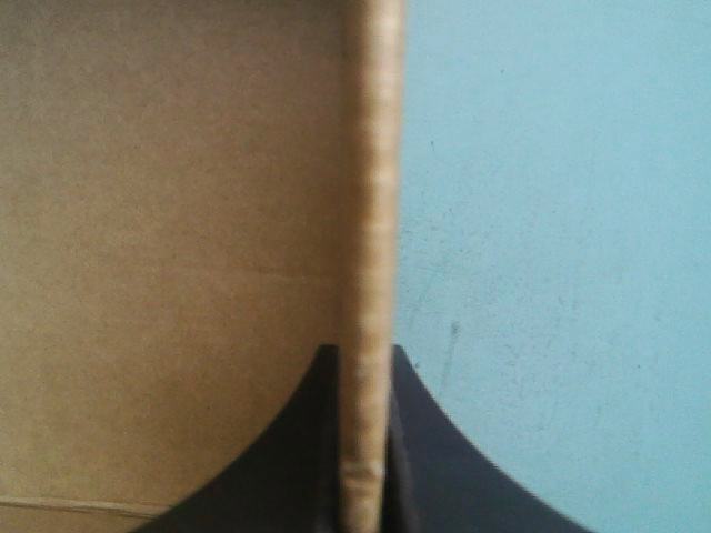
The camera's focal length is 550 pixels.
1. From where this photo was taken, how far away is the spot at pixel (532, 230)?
approximately 42.0 cm
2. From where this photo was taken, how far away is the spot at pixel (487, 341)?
approximately 39.6 cm
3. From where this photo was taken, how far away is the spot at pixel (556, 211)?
approximately 42.5 cm
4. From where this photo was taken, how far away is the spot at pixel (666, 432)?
approximately 38.5 cm
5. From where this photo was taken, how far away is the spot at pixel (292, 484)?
approximately 6.9 cm
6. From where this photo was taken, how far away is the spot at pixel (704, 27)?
approximately 47.4 cm
